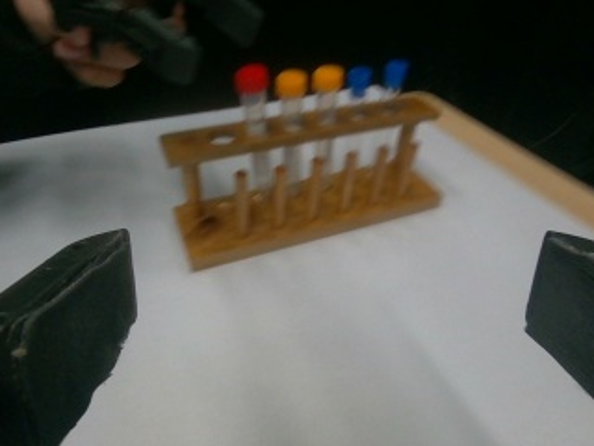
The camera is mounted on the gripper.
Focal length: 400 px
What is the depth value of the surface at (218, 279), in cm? Approx. 30.6cm
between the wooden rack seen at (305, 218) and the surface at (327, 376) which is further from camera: The wooden rack seen at (305, 218)
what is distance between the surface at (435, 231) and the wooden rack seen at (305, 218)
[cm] Approx. 11.9cm
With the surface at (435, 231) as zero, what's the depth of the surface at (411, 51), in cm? Approx. 99.6cm
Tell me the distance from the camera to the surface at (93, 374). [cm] Approx. 7.1cm
